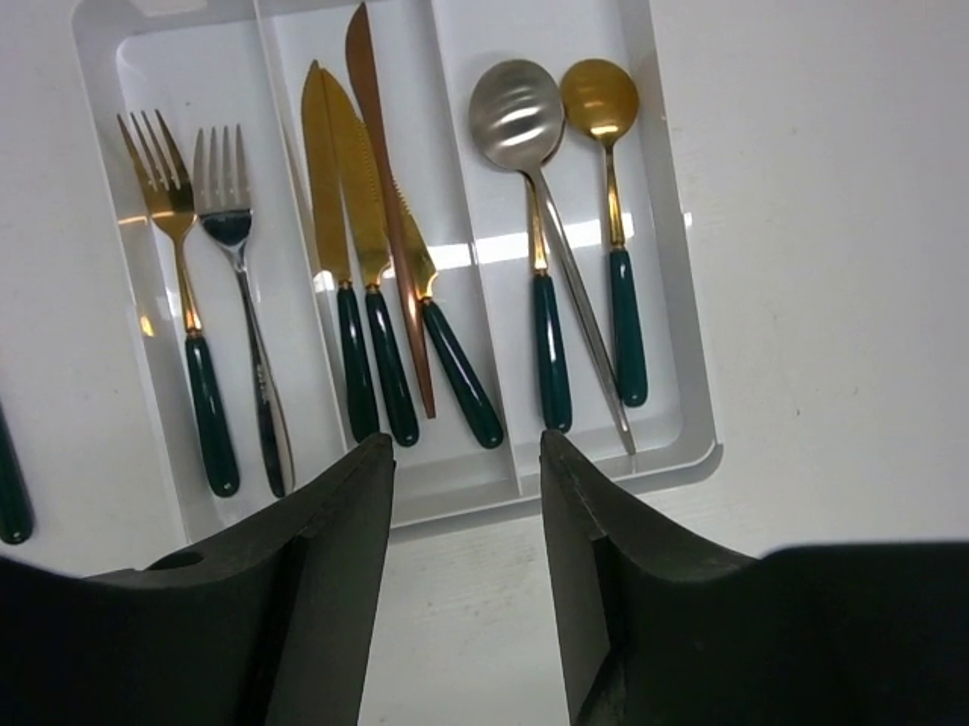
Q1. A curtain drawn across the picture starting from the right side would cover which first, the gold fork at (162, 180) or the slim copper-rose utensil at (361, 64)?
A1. The slim copper-rose utensil.

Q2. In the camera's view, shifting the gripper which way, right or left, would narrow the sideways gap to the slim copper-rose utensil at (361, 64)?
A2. Left.

